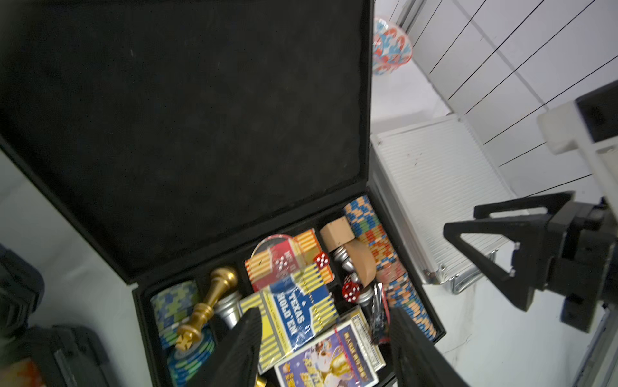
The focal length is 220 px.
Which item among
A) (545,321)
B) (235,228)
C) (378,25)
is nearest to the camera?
(235,228)

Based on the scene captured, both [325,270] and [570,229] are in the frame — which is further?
[325,270]

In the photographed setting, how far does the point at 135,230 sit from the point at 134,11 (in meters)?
0.165

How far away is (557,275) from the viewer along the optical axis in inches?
5.73

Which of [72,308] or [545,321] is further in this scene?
[545,321]

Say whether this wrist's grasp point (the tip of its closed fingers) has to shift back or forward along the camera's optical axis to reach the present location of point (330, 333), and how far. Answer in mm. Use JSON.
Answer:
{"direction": "forward", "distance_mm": 130}

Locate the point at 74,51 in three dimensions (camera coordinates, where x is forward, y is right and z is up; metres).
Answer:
(0.140, -0.157, 0.086)

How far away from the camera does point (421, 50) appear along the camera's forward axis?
0.547m

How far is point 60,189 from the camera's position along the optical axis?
16.3cm

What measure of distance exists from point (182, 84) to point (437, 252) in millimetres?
324

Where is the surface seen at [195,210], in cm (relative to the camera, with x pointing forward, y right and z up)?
(22.3, -12.5, -1.6)

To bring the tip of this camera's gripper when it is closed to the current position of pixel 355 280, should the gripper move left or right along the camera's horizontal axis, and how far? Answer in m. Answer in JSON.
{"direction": "right", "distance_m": 0.048}

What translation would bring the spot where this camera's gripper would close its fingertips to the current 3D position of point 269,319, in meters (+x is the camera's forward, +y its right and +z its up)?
(0.128, -0.049, -0.071)

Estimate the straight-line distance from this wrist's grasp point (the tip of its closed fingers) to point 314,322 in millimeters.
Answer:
158

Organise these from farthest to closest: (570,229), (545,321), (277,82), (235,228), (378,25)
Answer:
(378,25), (545,321), (235,228), (277,82), (570,229)

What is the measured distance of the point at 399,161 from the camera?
0.313m

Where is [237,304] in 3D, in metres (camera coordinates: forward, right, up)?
(0.222, -0.082, -0.106)

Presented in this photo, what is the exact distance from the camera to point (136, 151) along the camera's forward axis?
17.7cm

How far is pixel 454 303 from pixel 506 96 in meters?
0.406

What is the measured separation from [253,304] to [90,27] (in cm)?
23.9

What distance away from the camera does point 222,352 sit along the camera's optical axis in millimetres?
66

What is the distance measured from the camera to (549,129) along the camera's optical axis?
6.24 inches

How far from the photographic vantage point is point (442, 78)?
0.533m

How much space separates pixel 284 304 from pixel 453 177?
0.960 feet

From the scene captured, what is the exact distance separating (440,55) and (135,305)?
0.697 meters

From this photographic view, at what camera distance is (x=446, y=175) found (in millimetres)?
327
